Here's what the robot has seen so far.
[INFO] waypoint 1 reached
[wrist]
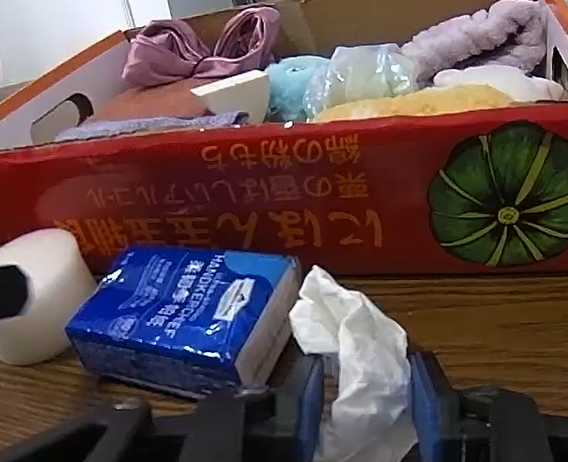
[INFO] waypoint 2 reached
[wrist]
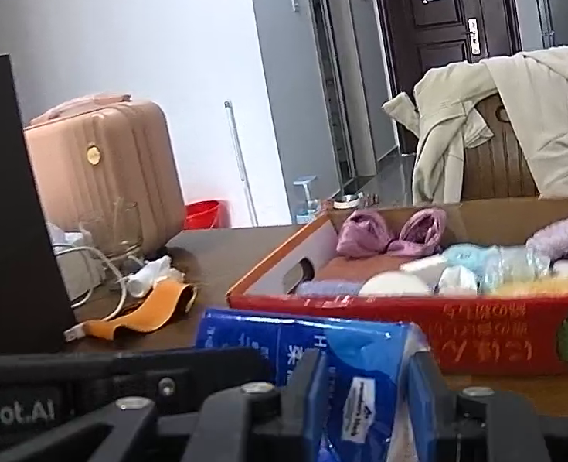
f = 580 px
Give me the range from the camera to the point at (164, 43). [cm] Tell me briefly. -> Roughly 316.5 cm from the viewpoint.
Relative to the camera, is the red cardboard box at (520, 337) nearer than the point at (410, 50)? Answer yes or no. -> yes
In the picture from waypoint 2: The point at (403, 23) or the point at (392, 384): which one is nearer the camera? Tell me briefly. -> Should be the point at (392, 384).
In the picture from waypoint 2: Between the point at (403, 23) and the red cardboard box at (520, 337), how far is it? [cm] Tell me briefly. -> My estimate is 477.3 cm.
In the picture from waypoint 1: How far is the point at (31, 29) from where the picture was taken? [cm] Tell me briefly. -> Approximately 294.8 cm.
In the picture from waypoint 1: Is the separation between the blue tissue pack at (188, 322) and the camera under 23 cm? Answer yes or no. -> yes
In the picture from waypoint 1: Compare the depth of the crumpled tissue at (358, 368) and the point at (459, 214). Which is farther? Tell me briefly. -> I think the point at (459, 214).
